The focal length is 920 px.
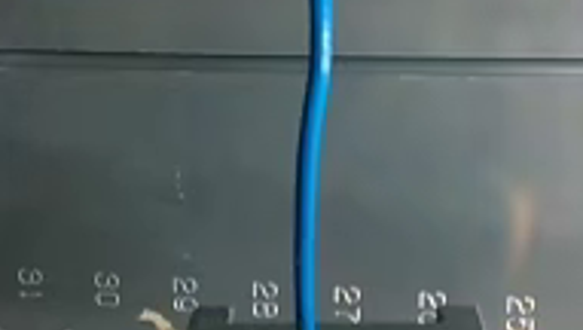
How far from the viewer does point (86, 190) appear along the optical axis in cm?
22.3

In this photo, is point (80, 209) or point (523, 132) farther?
point (80, 209)

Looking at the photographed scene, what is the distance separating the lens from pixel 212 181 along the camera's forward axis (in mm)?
216

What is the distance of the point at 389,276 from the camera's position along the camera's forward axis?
21.1 centimetres

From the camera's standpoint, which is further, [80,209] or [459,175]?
[80,209]

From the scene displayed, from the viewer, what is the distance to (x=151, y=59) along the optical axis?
214mm

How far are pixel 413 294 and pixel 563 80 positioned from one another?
0.190 feet

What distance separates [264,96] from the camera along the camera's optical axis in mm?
210

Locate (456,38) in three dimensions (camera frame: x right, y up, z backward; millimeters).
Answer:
(35, 27, -199)

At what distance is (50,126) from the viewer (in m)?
0.222

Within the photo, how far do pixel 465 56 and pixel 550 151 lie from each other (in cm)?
2.8

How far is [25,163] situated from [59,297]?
3.4 cm

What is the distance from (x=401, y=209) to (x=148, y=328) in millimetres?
70

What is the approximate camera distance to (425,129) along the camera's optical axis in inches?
8.02

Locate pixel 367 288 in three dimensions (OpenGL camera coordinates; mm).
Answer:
(18, -29, -212)

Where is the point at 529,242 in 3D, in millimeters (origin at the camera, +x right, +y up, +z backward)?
(53, -17, -203)

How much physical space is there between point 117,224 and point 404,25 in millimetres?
83

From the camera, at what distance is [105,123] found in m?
0.219

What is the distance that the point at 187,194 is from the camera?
21.8cm

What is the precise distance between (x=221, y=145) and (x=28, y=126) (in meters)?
0.047
